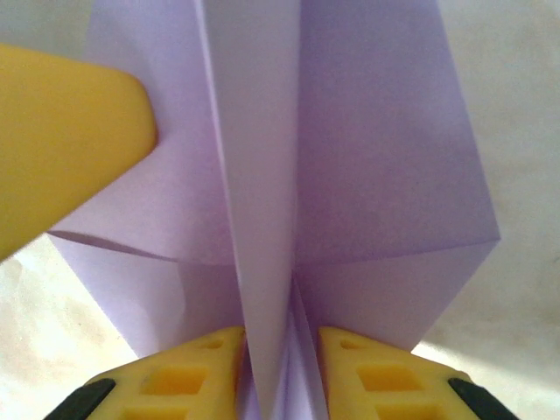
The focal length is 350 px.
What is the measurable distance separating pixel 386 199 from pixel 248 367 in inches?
2.17

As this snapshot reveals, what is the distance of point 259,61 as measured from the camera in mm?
75

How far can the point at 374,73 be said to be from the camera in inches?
3.35

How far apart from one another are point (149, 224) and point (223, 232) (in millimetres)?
19

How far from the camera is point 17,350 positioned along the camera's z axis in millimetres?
159

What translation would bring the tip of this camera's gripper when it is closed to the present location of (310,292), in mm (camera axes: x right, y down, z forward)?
(8, -14, 0)

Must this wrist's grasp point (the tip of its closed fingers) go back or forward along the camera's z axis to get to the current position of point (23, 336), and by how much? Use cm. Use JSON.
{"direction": "forward", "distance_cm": 6.2}

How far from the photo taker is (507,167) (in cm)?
8.3

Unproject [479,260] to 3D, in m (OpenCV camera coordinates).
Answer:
(0.052, 0.012, 0.090)

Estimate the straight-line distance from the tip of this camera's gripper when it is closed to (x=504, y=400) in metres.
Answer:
0.07

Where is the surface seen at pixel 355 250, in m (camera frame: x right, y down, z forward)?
(0.020, 0.010, 0.091)

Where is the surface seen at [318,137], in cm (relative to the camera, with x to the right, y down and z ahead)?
(1.0, -1.9, 8.8)

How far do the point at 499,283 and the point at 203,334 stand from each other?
0.08 meters

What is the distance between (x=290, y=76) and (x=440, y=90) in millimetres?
37

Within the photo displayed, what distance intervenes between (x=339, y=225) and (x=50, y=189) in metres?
0.06

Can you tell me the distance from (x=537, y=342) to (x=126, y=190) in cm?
11.3

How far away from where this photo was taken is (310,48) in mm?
84

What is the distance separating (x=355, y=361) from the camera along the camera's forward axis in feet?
0.23

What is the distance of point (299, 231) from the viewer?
9.2cm

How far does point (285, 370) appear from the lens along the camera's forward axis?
0.09 metres

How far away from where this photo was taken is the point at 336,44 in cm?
8.4

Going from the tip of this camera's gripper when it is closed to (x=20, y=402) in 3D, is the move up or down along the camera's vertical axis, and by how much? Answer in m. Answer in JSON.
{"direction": "down", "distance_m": 0.057}
